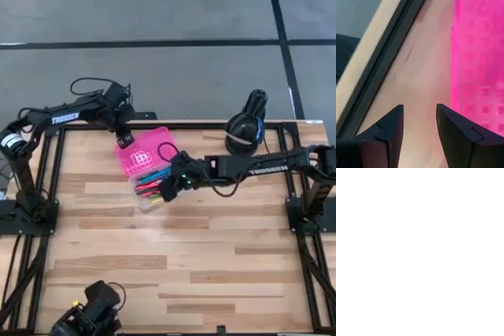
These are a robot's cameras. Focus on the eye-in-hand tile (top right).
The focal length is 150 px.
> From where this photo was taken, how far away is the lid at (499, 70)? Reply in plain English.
Seen from the camera, the lid at (499, 70) lies at a depth of 15.7 centimeters.
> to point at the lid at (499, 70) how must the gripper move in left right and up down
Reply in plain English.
The sideways and vertical offset from the gripper's axis to the lid at (499, 70) is 8.6 centimeters right and 1.7 centimeters up.
